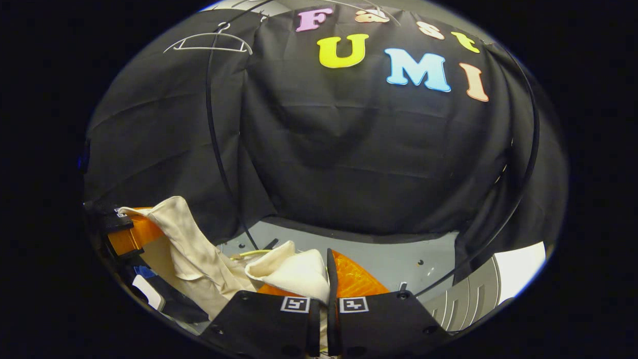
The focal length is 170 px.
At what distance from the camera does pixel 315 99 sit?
2.281ft

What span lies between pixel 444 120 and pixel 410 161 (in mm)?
303

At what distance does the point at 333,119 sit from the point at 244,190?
696mm

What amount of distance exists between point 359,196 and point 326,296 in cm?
81.4

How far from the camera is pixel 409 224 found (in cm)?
85.1

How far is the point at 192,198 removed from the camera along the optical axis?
64.1 centimetres

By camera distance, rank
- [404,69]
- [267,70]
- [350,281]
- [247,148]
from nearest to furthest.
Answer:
[350,281]
[404,69]
[267,70]
[247,148]

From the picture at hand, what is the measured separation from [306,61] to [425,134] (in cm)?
69.8

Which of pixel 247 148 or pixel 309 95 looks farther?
pixel 247 148

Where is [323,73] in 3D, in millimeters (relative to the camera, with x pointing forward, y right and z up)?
(620, 19, 567)

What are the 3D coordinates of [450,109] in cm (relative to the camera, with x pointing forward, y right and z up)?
(52.7, 62.3, 38.5)

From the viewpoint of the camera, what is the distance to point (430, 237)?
0.772 metres

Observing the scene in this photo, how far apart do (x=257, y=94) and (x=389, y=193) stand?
94.2cm

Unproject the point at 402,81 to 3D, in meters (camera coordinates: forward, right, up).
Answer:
(0.539, 0.369, 0.501)

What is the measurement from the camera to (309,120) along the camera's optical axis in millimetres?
749

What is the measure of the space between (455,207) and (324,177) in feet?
2.685

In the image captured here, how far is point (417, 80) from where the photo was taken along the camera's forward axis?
509 millimetres

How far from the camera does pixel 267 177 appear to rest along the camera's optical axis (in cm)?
95.5

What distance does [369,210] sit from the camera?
0.878m

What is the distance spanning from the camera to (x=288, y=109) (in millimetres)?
747

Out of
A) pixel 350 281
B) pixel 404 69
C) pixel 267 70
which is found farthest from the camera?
pixel 267 70

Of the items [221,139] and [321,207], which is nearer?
[221,139]
